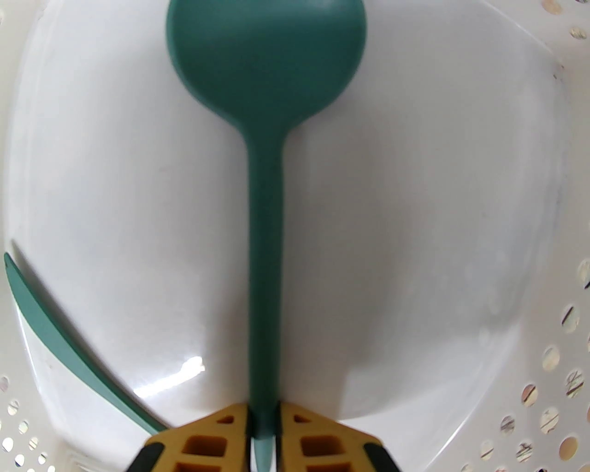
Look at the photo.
Q: I want to know how far the surface at (89,209) is from the spoon at (265,208).
A: About 0.049 metres
Q: I want to know how far the surface at (270,227) is from the surface at (484,224).
A: About 0.060 metres
Q: I want to know how far the surface at (77,366) is from the surface at (524,281).
A: About 0.159 metres
Q: I want to know how far the surface at (356,378) is from the surface at (397,129).
A: About 0.071 metres
